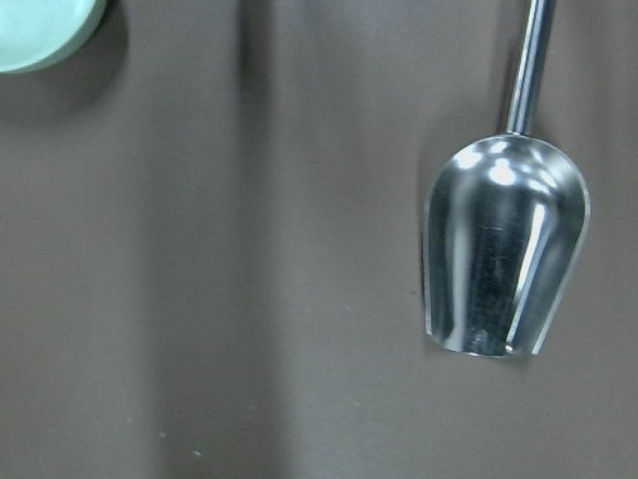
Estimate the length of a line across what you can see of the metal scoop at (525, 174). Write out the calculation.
Actual span ≈ 8.4 cm
Endpoints: (460, 149), (589, 199)
Span in the image = √((589 − 460)² + (199 − 149)²) = 138 px
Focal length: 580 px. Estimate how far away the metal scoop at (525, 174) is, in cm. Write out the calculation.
Distance from the camera = focal length × actual span / span in the image = 580 × 8.4 / 138 = 35.3 cm
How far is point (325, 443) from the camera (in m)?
0.390
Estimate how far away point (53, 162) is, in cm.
40.6
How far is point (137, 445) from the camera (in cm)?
39.4
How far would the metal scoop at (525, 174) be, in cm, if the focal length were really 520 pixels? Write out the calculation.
Distance from the camera = focal length × actual span / span in the image = 520 × 8.4 / 138 = 31.7 cm
